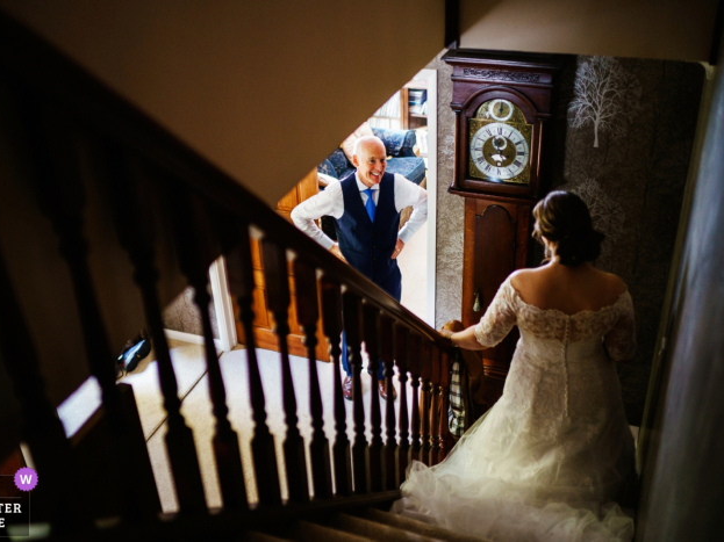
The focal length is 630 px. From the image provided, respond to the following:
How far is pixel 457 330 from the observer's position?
2.57m

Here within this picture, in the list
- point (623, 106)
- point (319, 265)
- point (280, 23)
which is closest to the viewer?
point (319, 265)

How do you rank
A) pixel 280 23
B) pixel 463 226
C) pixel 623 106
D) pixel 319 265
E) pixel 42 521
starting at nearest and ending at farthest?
pixel 42 521
pixel 319 265
pixel 280 23
pixel 623 106
pixel 463 226

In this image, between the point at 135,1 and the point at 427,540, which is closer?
the point at 135,1

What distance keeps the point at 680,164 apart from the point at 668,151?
0.09 meters

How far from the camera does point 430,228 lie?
13.5ft

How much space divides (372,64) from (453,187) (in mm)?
1516

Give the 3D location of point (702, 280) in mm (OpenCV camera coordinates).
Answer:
(773, 21, 1438)

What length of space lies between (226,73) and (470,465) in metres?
1.83

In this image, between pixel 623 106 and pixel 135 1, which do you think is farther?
pixel 623 106

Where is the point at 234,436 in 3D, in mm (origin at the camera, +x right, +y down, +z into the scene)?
(-249, 323, 1227)

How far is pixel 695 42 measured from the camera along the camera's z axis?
2.48 m

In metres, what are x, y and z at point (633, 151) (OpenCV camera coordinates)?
(1.43, -0.63, 3.33)

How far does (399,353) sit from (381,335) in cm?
22

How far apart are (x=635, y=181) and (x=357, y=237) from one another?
62.6 inches

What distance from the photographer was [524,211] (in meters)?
3.47

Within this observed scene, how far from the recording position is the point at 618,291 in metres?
2.18

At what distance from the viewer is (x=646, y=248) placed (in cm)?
349

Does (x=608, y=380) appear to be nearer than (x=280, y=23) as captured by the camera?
No

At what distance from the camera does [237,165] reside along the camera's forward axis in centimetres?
146

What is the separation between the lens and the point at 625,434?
247 cm

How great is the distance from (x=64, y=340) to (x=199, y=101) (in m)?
0.56

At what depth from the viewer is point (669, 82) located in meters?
3.10
